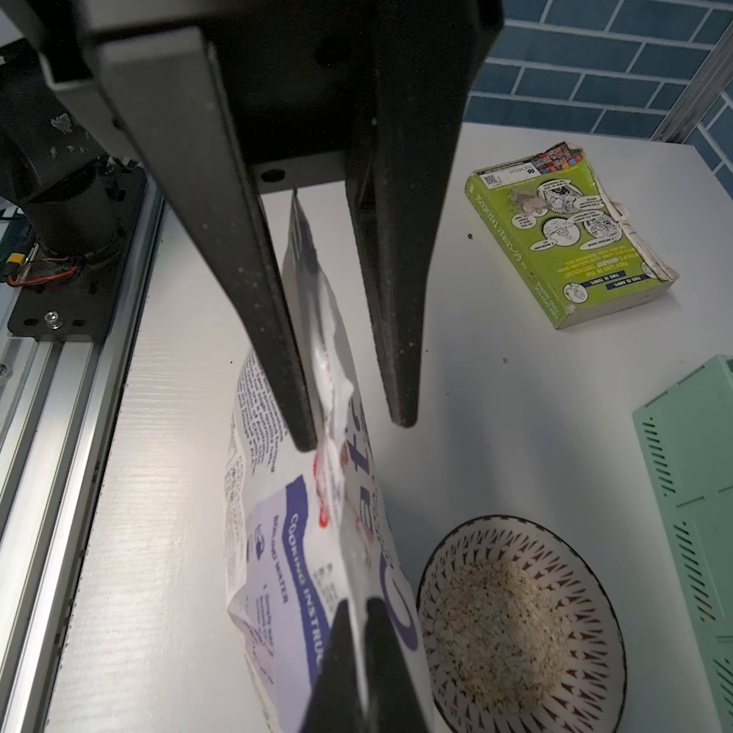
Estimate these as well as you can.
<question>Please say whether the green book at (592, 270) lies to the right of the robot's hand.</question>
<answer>yes</answer>
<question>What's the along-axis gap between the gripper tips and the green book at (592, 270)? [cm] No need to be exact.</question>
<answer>roughly 35 cm</answer>
